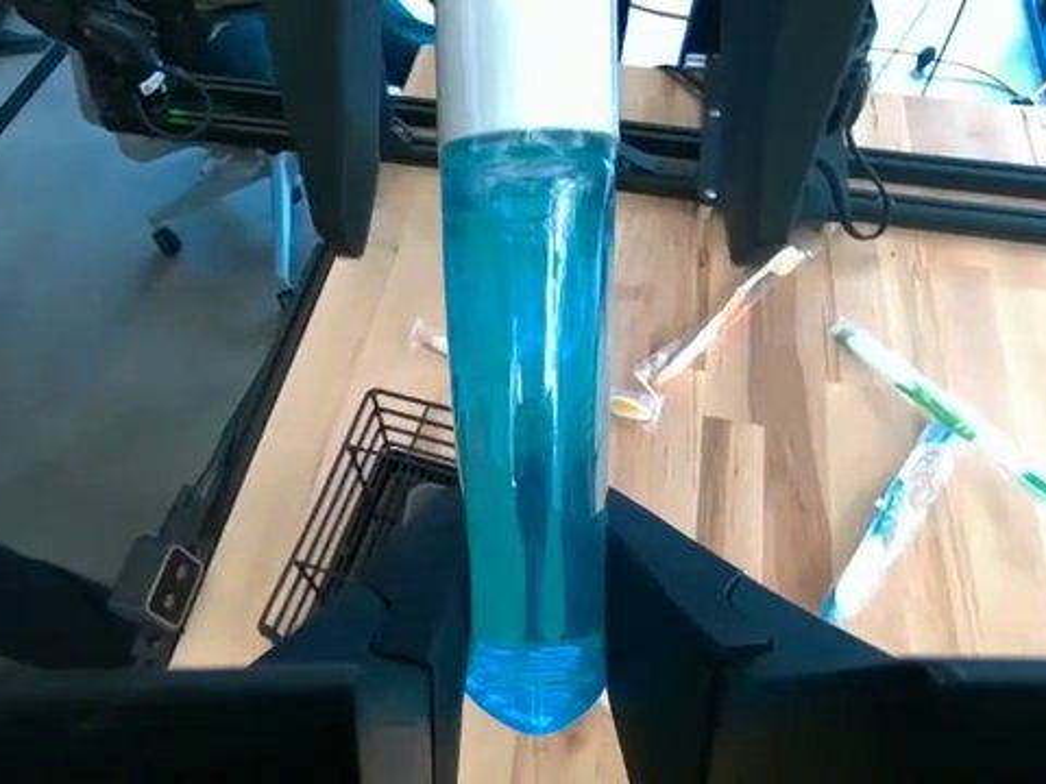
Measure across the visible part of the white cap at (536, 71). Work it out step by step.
True span ≈ 2.1 cm
Endpoints: (439, 71), (617, 71)
Span in pixels = 617 - 439 = 178 px
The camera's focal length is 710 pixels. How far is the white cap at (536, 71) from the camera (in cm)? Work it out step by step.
Depth = focal length * true span / span in pixels = 710 * 2.1 / 178 = 8.4 cm
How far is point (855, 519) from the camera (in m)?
0.473
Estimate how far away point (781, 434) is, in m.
0.508
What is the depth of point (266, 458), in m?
0.516
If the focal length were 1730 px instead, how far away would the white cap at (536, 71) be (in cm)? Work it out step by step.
Depth = focal length * true span / span in pixels = 1730 * 2.1 / 178 = 20.4 cm
